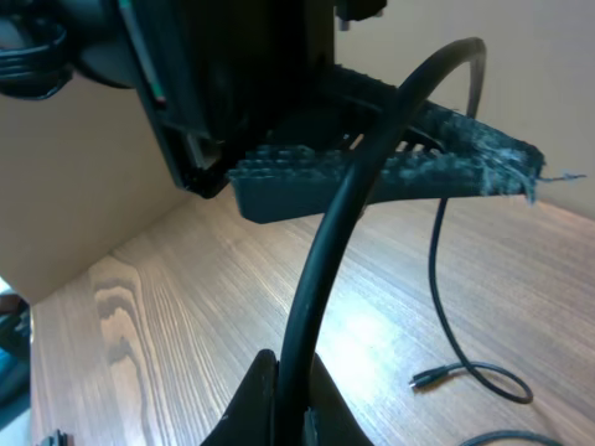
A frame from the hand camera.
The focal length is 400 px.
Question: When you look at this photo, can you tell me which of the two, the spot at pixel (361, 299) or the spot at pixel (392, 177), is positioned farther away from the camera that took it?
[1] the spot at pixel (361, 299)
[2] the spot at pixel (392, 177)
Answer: [1] the spot at pixel (361, 299)

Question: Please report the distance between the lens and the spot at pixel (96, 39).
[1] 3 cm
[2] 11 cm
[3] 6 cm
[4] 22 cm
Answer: [2] 11 cm

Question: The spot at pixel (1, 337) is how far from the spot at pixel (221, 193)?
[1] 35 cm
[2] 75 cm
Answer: [2] 75 cm

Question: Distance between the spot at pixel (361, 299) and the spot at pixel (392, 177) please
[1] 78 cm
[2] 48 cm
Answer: [2] 48 cm

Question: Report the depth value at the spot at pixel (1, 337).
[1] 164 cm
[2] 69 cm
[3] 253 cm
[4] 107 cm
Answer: [4] 107 cm

